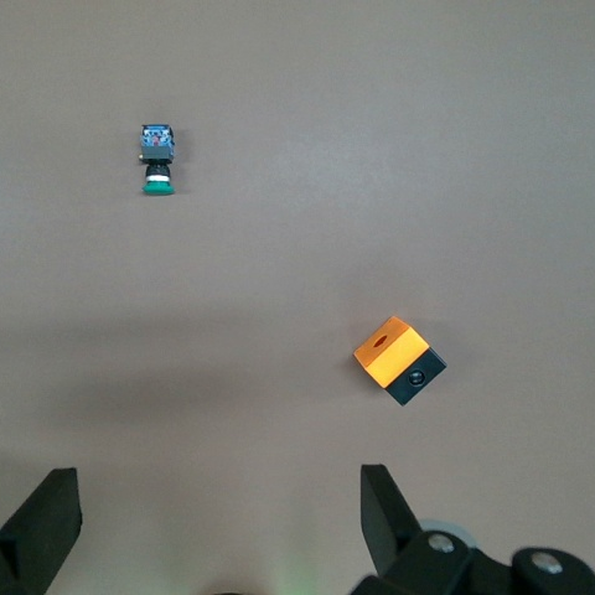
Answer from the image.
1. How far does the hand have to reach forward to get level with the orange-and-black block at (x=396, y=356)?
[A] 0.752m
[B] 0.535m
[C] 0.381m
[C]
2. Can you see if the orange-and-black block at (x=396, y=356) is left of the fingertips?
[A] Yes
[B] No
[B]
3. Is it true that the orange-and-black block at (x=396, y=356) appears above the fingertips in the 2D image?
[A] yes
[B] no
[A]
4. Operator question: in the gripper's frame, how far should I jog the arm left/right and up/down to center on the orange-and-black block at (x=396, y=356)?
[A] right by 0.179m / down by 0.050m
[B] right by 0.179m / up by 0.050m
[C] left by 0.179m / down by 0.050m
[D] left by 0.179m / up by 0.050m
[A]
